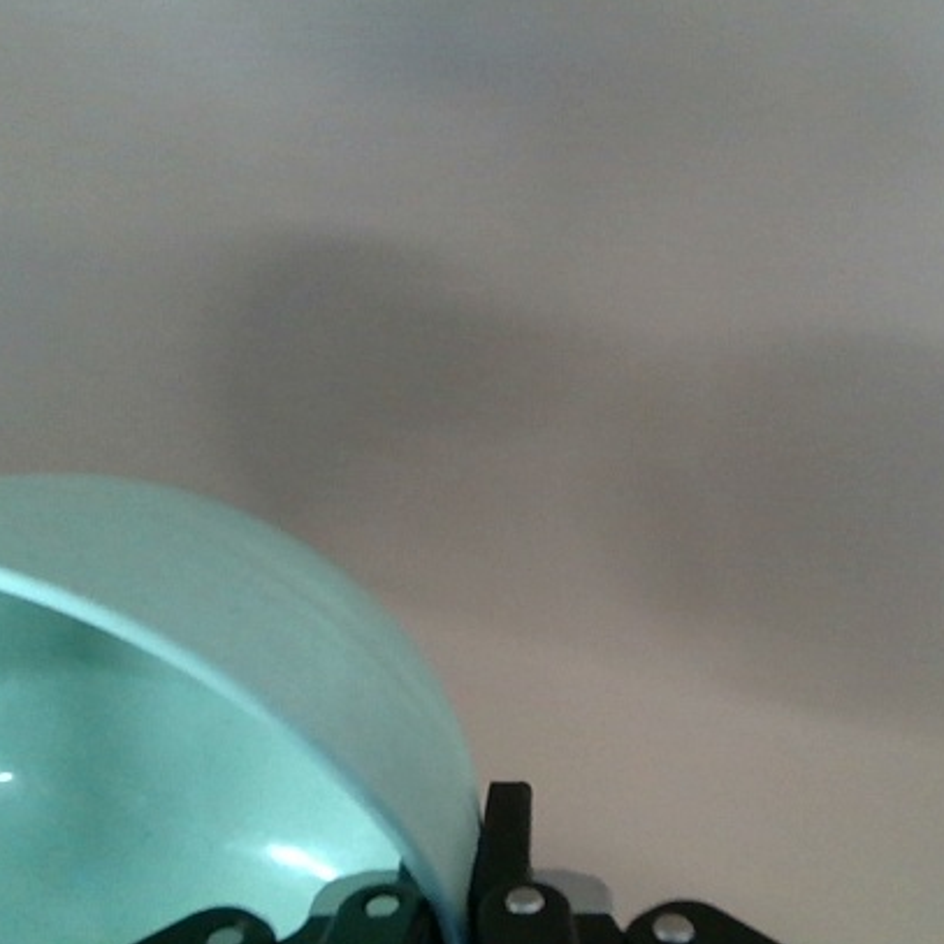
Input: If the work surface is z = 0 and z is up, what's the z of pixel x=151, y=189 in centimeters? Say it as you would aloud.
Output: zero centimetres
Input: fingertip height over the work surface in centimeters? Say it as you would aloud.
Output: seventeen centimetres
